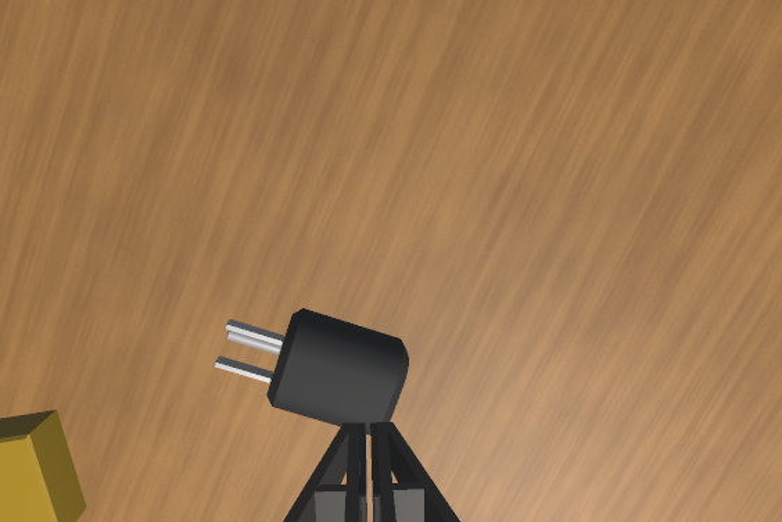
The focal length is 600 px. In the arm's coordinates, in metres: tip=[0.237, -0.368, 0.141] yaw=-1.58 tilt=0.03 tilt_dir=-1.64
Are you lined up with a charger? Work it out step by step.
Charger: pixel (326, 368)
Going straight down, the gripper lands at: (361, 355)
Gap right in the image ≈ -0.011 m
Gap up in the image ≈ -0.003 m
Image right, in the arm's axes = (cos(yaw), sin(yaw)) = (cos(-1.58), sin(-1.58)) = (-0.009, -1.000)
Image up, in the arm's axes = (-sin(yaw), cos(yaw)) = (1.000, -0.009)
Move = gap right * image right + gap up * image up = -0.011 * (-0.009, -1.000) + (-0.003) * (1.000, -0.009) = (-0.003, 0.011) m
Target = tip + move = (0.237, -0.368) + (-0.003, 0.011) = (0.234, -0.357) m
Length of the move = sqrt((-0.003)^2 + 0.011^2) = 0.011 m
Lined up (within 0.02 m)? 0.011 < 0.02, so yes
